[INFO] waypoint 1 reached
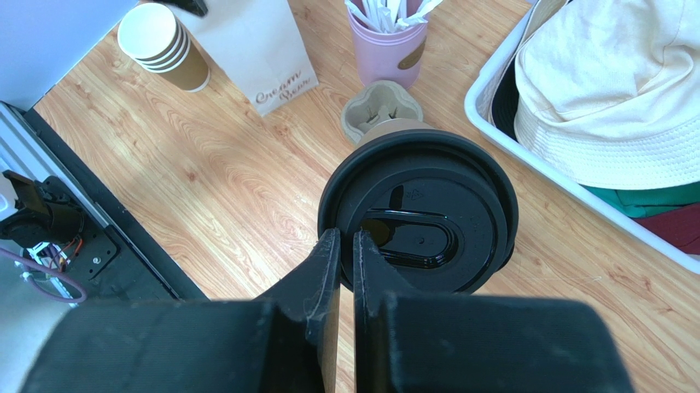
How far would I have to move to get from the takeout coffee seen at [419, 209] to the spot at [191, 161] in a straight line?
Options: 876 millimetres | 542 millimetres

542 millimetres

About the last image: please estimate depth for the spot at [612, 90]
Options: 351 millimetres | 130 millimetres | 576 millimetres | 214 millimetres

351 millimetres

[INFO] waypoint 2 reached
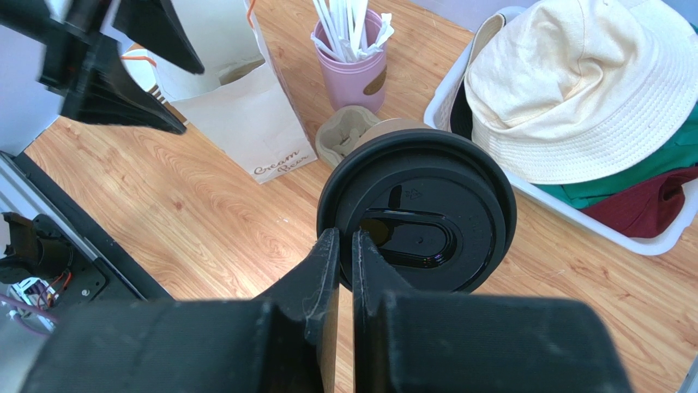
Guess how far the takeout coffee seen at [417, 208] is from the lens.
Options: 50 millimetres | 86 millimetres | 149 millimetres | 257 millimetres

149 millimetres

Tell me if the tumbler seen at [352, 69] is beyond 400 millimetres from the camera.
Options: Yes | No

Yes

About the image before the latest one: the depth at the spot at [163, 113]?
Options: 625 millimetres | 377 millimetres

625 millimetres

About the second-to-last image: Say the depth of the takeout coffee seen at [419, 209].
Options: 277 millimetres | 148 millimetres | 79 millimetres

148 millimetres

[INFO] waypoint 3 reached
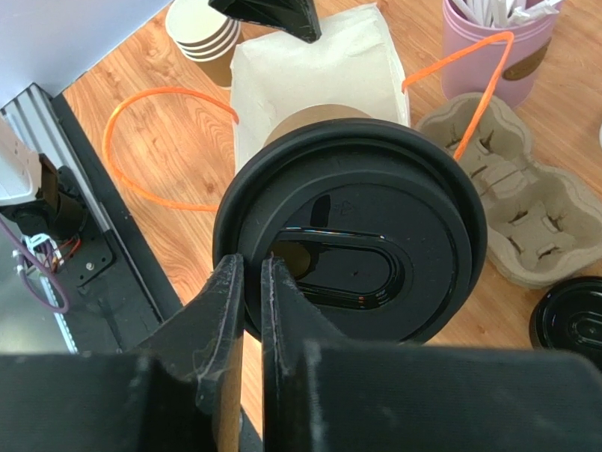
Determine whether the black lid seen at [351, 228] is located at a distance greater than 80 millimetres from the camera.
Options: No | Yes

Yes

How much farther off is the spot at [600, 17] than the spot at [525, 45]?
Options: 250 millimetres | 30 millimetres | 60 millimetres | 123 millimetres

123 millimetres

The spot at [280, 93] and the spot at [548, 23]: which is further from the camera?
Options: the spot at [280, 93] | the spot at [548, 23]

the spot at [548, 23]

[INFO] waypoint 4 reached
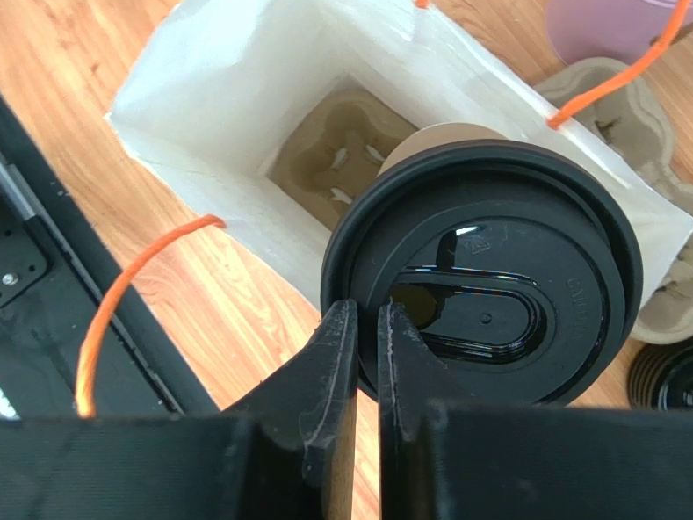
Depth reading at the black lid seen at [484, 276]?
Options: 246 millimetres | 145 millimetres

145 millimetres

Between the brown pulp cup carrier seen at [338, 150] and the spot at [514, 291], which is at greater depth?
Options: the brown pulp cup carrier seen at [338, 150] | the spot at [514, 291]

the brown pulp cup carrier seen at [338, 150]

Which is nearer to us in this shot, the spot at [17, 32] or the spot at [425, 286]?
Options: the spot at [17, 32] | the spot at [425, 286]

the spot at [425, 286]

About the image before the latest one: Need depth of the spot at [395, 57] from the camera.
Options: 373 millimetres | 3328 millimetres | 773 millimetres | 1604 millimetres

373 millimetres

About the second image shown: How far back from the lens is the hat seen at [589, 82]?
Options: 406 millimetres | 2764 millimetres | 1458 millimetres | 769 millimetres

406 millimetres

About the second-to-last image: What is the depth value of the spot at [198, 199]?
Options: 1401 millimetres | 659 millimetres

659 millimetres

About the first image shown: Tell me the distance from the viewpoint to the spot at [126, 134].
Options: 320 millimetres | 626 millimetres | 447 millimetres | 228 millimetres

626 millimetres

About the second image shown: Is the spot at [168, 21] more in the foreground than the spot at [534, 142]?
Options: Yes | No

Yes

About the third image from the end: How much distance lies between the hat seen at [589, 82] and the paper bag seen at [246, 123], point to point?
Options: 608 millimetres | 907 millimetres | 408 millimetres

408 millimetres

